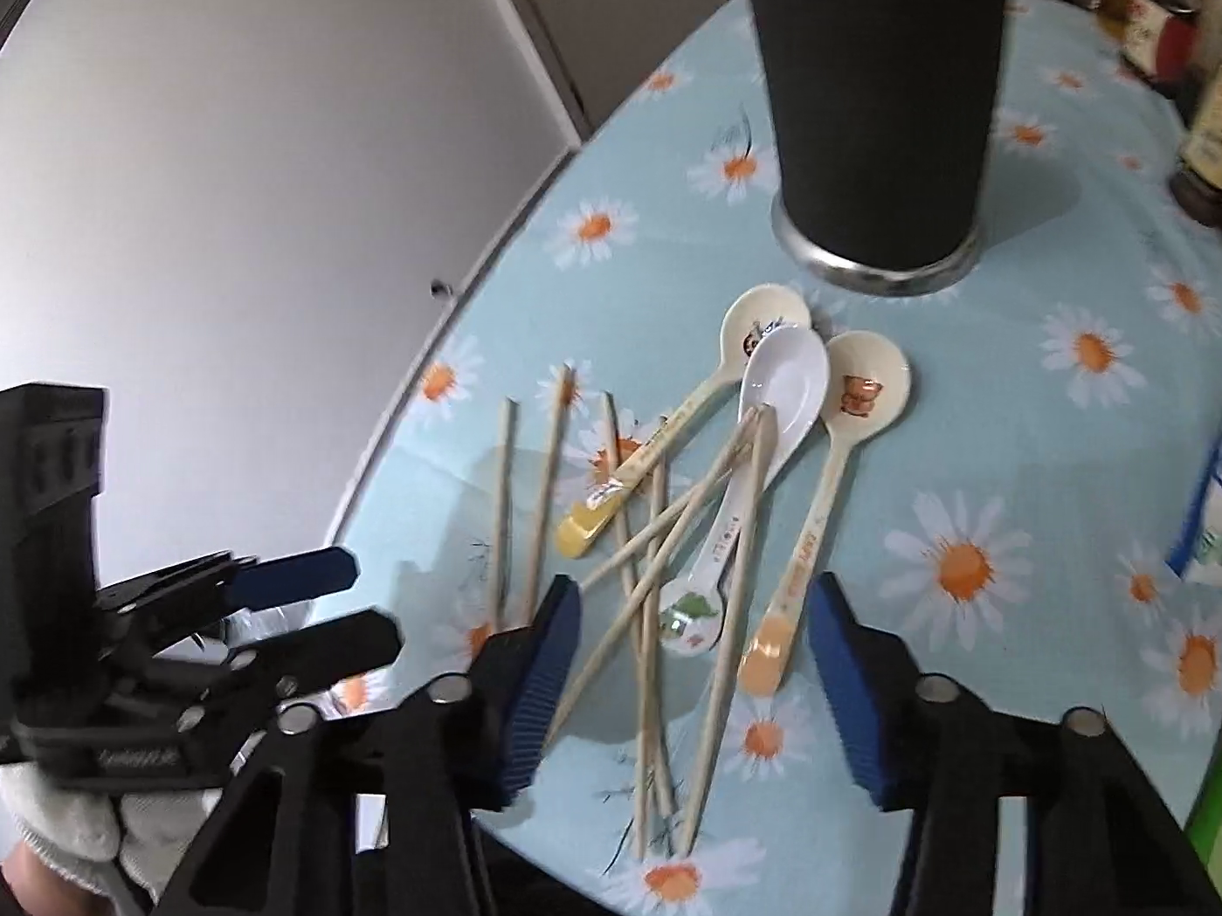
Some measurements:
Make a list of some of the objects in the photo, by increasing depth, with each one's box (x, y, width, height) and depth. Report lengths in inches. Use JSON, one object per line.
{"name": "wooden chopstick", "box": [639, 459, 37, 360], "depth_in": 8.2}
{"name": "wooden chopstick", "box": [547, 410, 209, 333], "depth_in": 8.8}
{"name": "wooden chopstick", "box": [678, 404, 99, 453], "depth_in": 9.3}
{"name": "spoon", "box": [738, 331, 174, 366], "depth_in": 9.3}
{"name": "spoon", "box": [659, 327, 171, 329], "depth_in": 9.4}
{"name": "wooden chopstick", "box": [488, 398, 28, 237], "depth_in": 9.9}
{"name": "spoon", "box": [555, 284, 256, 274], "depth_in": 10.4}
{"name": "wooden chopstick", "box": [522, 364, 52, 258], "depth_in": 11.0}

